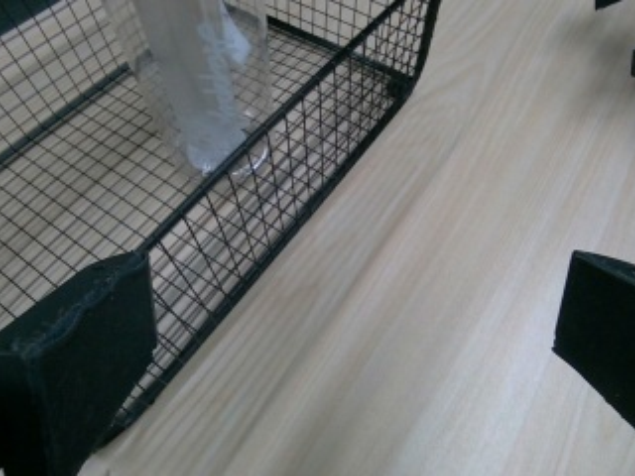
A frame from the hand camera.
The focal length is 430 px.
Query: How far do you reckon the point at [108, 34] is from the point at [64, 169] in cm? Just the number.
Result: 15.2
Query: The point at [64, 169]: how much farther than the point at [288, 371] in cm? Just the number.
Result: 6.8
Query: Which object lies further away from the lens, the point at [108, 34] or the point at [425, 336]?
Result: point at [108, 34]
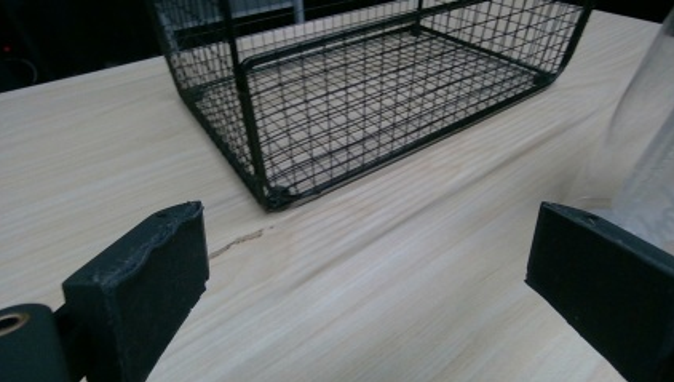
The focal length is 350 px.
Query: How far do you reckon the point at [213, 285] is from the point at [107, 80] in cm? Just the number.
Result: 32.8
Query: The point at [37, 160]: how much farther than the point at [390, 189] in cm? Just the number.
Result: 3.8
Query: Which object lies further away from the lens, the point at [213, 285] or the point at [463, 125]?
Result: point at [463, 125]
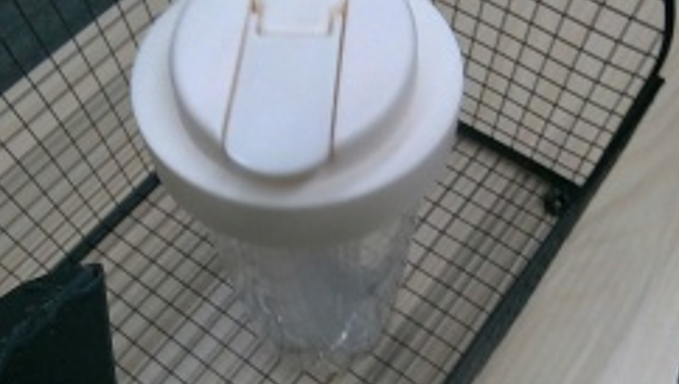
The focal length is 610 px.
Query: How far do you reckon the point at [152, 102] is from the point at [71, 96] in cm? Just the number.
Result: 27.2
Query: Which object lies further away from the lens, the point at [71, 96] or the point at [324, 298]?
Result: point at [71, 96]
